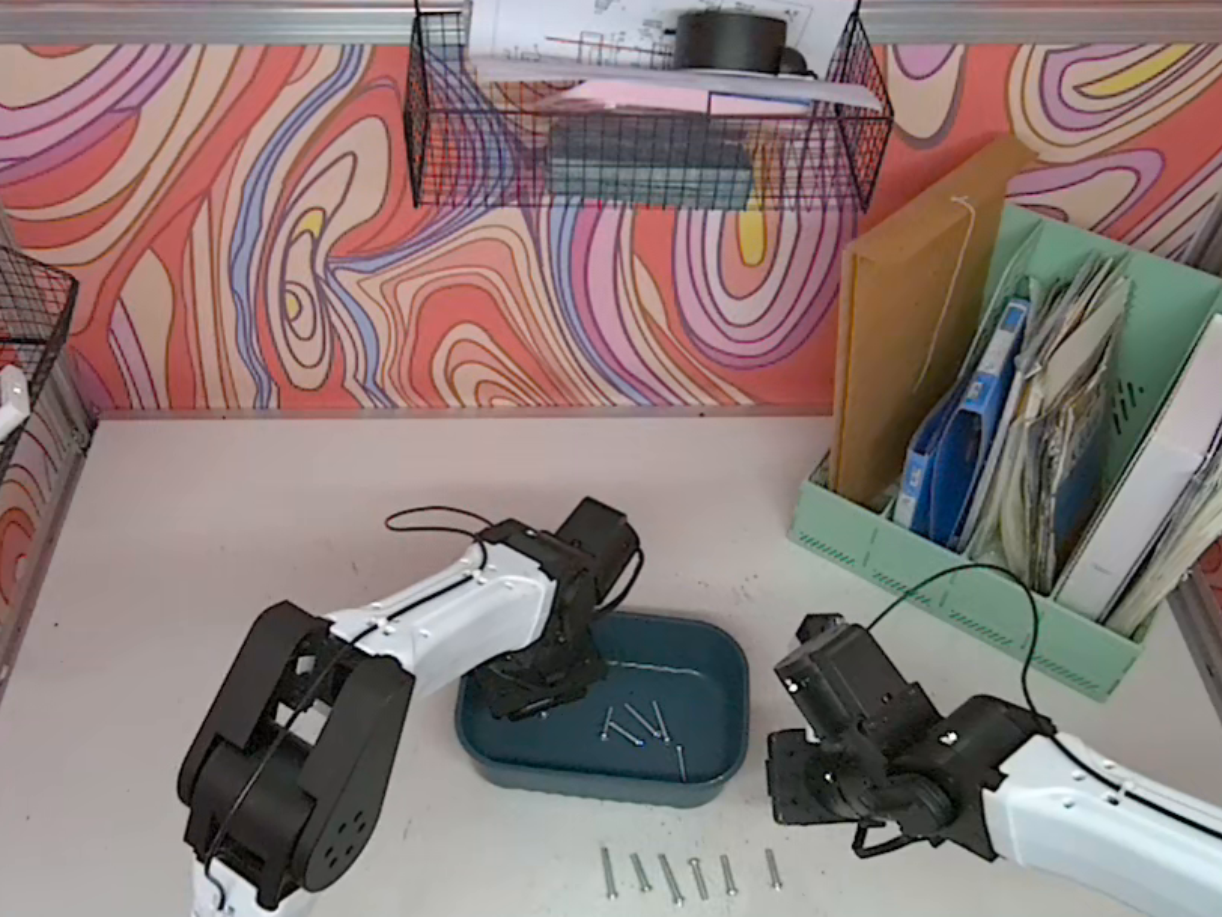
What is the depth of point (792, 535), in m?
1.109
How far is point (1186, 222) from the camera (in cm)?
108.9
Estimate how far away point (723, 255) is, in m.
1.118
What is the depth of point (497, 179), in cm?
104.6
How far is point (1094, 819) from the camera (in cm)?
54.3
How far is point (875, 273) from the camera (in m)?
0.888
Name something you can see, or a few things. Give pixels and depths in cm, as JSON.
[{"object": "brown cardboard folder", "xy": [906, 289], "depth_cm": 88.6}, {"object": "green file organizer box", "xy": [1057, 440], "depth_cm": 91.0}, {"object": "stack of papers in organizer", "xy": [1072, 312], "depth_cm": 95.0}, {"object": "white binder", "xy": [1210, 396], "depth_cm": 87.3}, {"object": "blue folder", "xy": [944, 469], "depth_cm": 99.4}]
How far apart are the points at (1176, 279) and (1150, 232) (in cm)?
13.9
